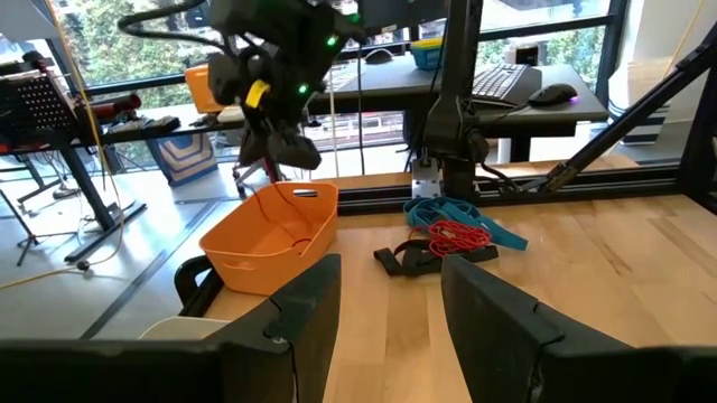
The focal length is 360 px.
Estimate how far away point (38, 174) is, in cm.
334.0
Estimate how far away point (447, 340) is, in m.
0.380
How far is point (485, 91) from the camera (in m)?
0.921
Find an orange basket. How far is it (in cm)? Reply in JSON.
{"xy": [295, 228], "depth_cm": 62.4}
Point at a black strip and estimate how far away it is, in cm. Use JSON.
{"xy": [123, 300], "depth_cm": 193.3}
